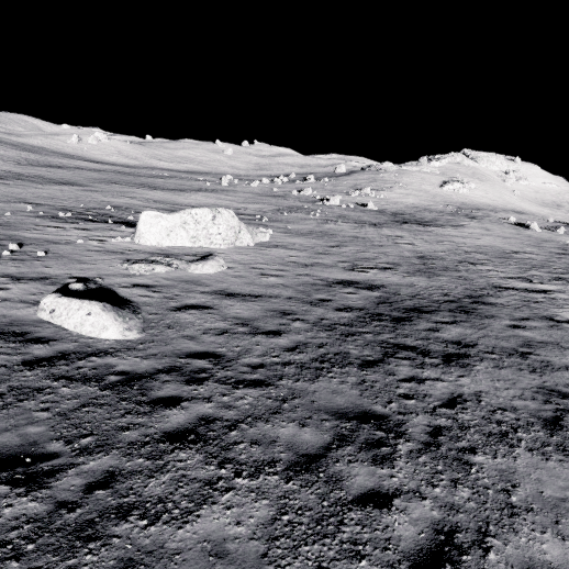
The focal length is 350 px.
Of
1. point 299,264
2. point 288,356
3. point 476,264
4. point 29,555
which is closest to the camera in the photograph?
point 29,555

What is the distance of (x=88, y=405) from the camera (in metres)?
6.61

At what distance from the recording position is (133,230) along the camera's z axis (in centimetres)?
2162

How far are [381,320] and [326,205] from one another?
133 ft

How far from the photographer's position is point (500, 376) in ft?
31.0

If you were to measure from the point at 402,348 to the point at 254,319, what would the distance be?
4684 millimetres

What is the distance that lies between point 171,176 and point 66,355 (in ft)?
203

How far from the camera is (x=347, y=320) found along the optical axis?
40.2 ft

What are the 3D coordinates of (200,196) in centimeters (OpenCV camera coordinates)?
(-1005, -1070, 4308)

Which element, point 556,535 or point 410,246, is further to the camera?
point 410,246

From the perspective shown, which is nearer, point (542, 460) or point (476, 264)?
point (542, 460)

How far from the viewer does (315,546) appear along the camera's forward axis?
4.39 m

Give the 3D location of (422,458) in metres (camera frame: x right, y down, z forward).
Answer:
(2.44, 3.06, 6.07)

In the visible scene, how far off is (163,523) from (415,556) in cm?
323

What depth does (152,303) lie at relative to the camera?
11.6 m

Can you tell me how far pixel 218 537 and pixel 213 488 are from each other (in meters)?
0.75

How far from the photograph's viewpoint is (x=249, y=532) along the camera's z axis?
4499mm

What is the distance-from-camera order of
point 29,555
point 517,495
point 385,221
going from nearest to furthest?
point 29,555
point 517,495
point 385,221

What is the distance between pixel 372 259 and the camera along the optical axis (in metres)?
22.6

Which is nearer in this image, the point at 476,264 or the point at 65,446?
the point at 65,446

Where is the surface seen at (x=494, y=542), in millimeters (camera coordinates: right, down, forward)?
(2879, 3515, 4658)

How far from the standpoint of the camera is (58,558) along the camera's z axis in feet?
13.2

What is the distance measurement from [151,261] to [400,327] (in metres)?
10.6
